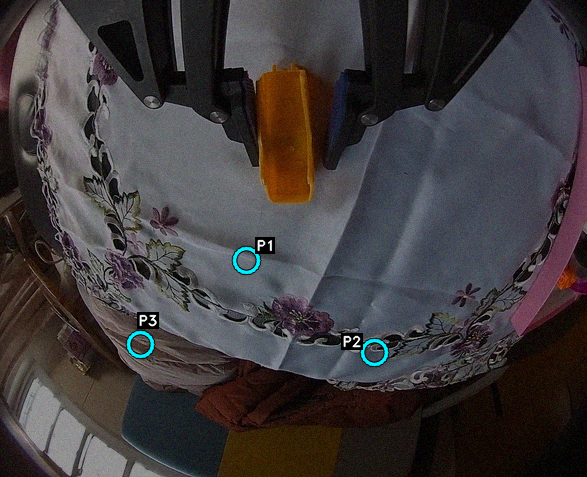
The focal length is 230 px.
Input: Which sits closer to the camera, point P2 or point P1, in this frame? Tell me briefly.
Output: Looks like point P1.
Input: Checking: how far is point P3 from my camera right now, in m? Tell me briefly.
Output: Approximately 0.319 m.
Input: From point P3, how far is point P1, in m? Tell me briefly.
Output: Close to 0.379 m.
